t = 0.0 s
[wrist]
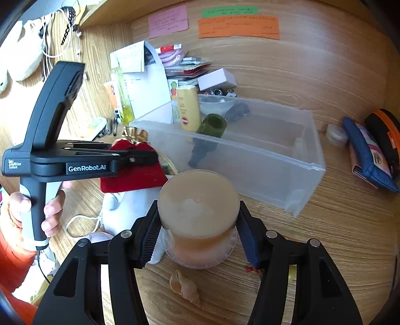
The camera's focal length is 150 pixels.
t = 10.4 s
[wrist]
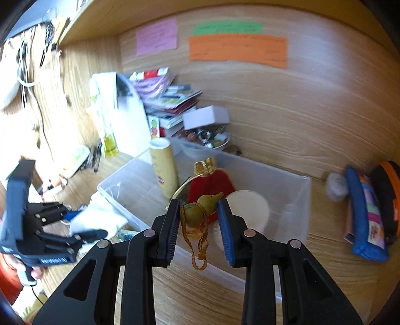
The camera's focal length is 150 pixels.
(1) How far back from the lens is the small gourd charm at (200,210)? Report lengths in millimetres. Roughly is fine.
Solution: The depth is 114 millimetres.
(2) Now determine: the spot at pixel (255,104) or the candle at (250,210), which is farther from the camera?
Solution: The spot at pixel (255,104) lies farther out.
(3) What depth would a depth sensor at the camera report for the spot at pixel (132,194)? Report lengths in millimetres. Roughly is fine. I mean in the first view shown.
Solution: Looks like 146 millimetres.
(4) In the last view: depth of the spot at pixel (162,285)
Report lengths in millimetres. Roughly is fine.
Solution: Roughly 147 millimetres.
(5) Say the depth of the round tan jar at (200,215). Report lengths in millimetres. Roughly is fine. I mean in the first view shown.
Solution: I'd say 88 millimetres.
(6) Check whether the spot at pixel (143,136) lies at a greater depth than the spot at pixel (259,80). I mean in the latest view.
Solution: yes
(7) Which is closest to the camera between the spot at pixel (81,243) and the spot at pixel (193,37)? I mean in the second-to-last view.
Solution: Closer: the spot at pixel (81,243)
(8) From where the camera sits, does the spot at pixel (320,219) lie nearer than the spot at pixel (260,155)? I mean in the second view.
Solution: yes
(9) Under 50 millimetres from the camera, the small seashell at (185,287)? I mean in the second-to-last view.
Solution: no
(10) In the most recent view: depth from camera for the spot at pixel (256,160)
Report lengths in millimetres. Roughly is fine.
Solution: Roughly 345 millimetres from the viewpoint.
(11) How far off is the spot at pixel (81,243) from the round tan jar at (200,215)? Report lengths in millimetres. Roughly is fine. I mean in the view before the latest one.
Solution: I'd say 72 millimetres.
